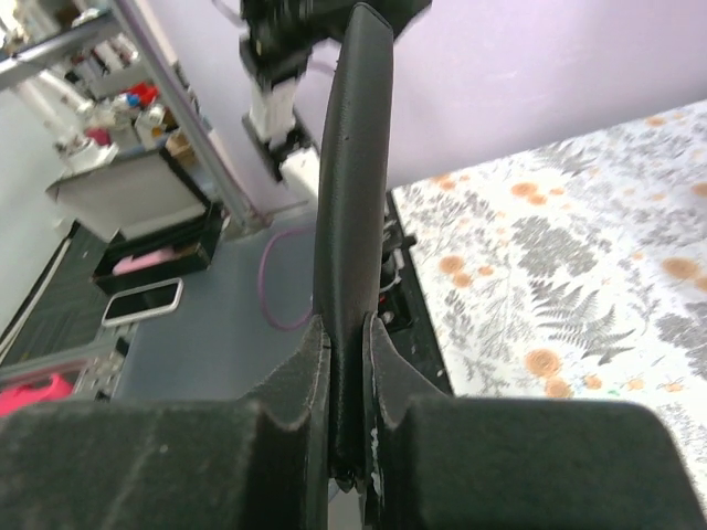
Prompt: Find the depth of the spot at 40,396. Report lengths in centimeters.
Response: 72.3 centimeters.

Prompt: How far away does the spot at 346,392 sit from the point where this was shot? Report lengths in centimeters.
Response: 11.4 centimeters.

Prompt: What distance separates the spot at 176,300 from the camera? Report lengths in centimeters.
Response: 80.1 centimeters.

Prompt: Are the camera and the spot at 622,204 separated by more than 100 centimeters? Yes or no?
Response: No.

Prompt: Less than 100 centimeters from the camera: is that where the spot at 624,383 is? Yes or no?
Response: Yes.

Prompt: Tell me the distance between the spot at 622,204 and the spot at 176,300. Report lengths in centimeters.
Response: 78.0 centimeters.

